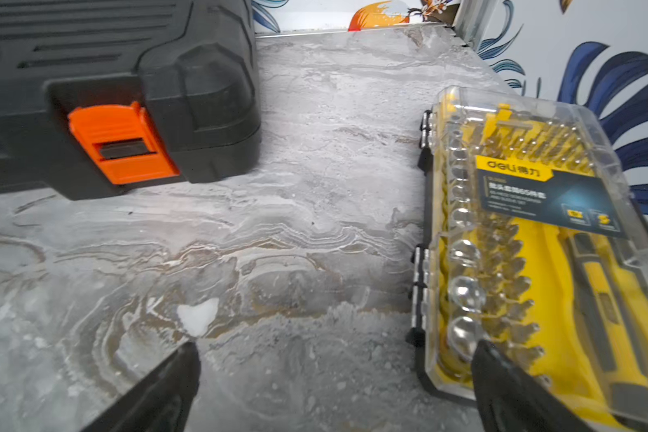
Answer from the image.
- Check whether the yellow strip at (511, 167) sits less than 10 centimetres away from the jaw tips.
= No.
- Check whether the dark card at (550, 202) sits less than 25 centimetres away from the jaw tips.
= Yes.
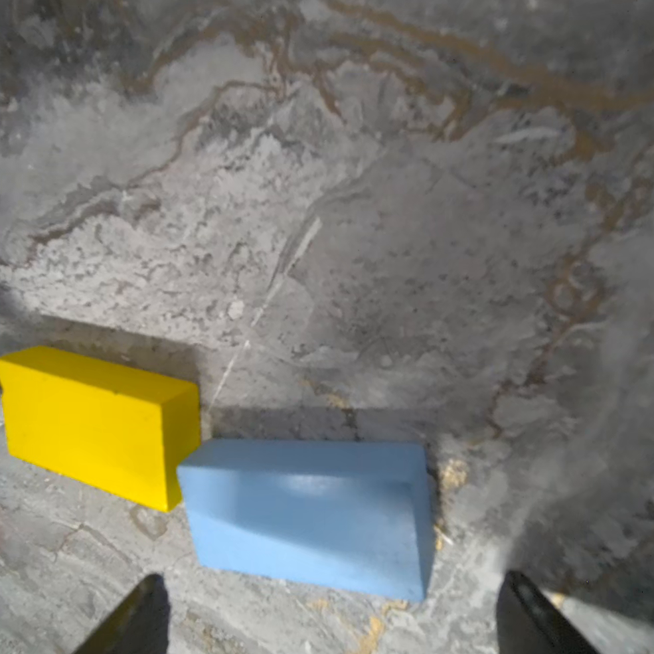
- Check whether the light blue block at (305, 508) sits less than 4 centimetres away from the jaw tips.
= Yes.
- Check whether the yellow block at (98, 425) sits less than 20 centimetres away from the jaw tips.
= Yes.
